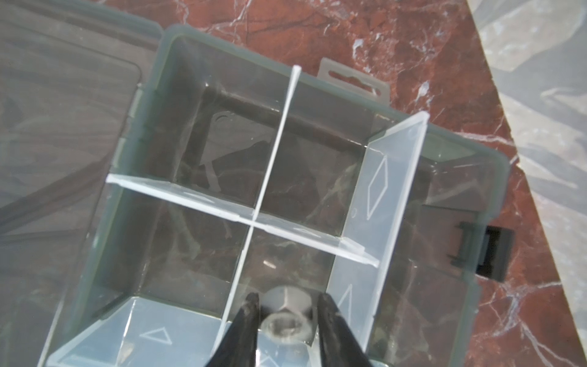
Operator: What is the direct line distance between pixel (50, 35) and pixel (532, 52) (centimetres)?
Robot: 39.4
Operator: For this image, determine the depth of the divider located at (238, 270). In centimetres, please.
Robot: 14.7
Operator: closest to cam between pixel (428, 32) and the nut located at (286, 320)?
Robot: nut located at (286, 320)
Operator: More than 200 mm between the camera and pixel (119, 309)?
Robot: No.
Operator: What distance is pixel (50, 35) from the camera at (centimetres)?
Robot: 13.9
